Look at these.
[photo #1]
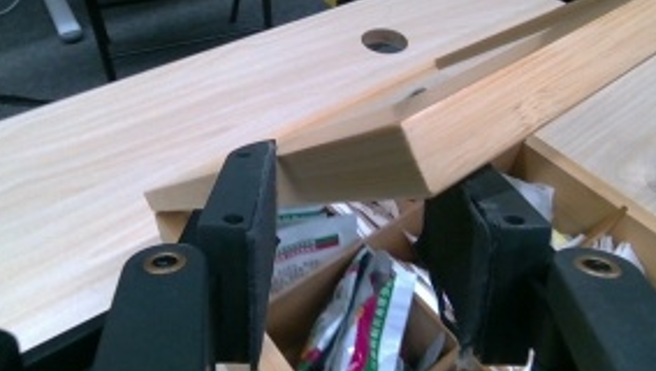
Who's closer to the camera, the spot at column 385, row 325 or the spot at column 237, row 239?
spot at column 237, row 239

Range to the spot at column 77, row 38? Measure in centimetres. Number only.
154.8

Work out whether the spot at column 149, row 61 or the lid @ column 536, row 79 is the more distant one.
spot at column 149, row 61

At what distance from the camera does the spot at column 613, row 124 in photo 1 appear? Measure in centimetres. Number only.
45.8

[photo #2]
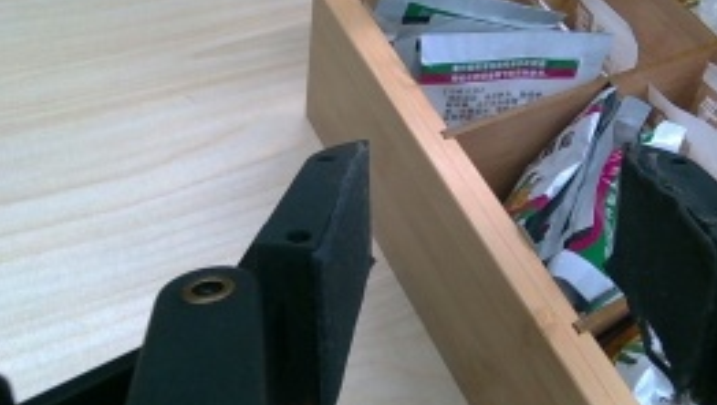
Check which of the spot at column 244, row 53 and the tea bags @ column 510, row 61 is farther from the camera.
spot at column 244, row 53

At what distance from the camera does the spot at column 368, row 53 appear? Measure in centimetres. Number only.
19.9

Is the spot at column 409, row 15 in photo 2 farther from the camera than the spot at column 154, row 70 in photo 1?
No

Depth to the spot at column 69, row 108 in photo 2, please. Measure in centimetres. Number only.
26.6

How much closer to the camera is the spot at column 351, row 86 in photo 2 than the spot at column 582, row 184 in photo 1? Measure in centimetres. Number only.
8.9

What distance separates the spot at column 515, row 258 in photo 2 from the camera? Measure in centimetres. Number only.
16.1

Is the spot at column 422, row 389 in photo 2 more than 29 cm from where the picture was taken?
No

